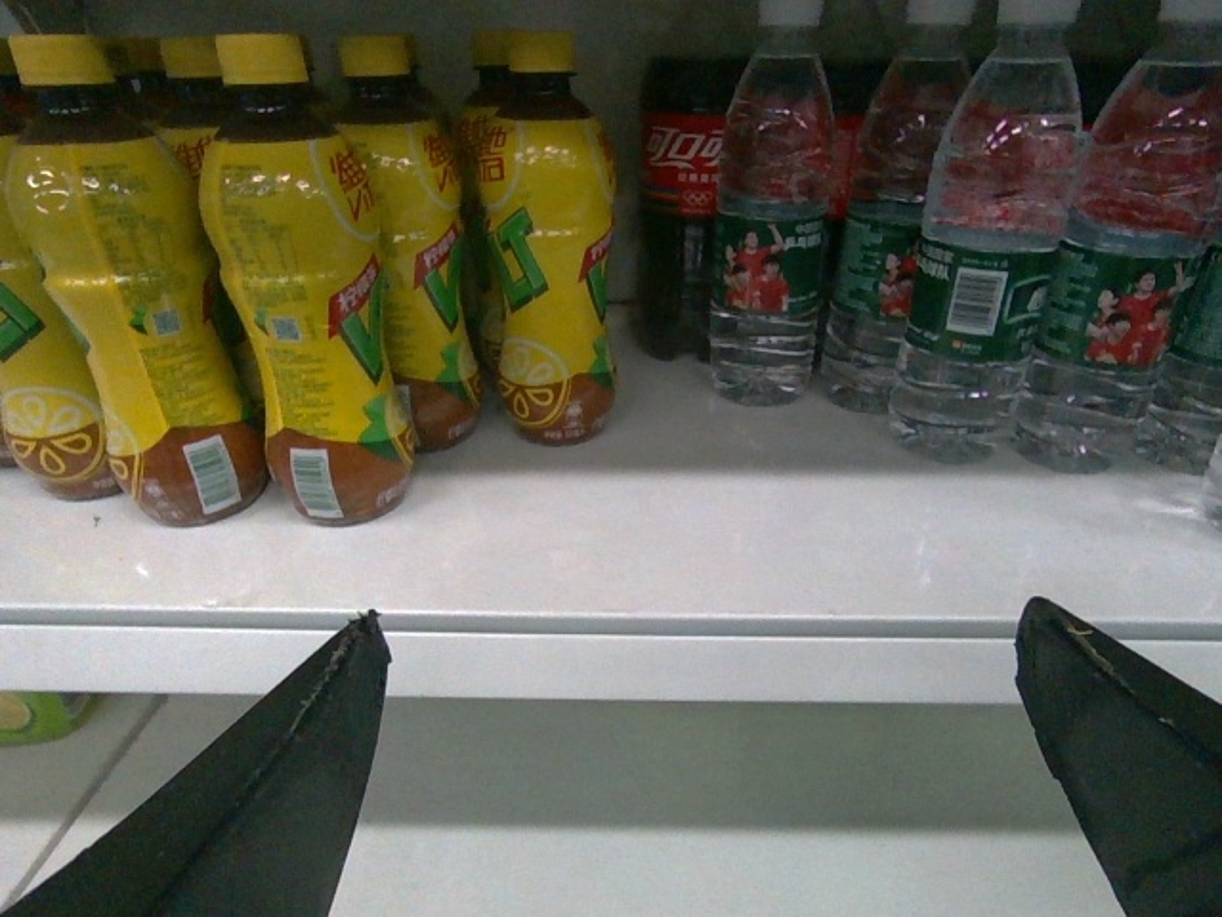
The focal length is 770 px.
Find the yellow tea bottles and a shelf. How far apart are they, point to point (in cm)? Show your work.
Yellow tea bottles: pixel (308, 287), depth ≈ 30.2 cm
Shelf: pixel (631, 526), depth ≈ 36.9 cm
Difference across the image ≈ 16.1 cm
Depth difference = 36.9 - 30.2 = 6.7 cm
Straight-line distance = sqrt(difference across the image^2 + depth difference^2) = sqrt(16.1^2 + 6.7^2) = 17.4 cm
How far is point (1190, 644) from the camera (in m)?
0.31
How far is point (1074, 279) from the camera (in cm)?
36.9
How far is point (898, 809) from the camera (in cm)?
51.7
